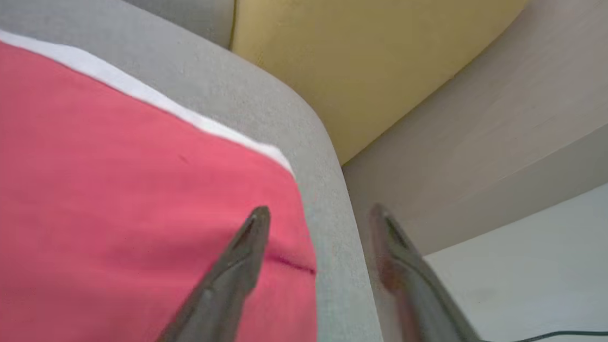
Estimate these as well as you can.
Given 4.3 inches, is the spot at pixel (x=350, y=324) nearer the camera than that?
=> no
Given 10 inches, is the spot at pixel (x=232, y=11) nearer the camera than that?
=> no
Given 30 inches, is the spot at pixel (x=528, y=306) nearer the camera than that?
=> yes
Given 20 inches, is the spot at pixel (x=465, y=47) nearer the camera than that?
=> yes
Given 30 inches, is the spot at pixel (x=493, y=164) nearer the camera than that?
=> yes
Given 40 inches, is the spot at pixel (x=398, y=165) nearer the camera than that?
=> yes
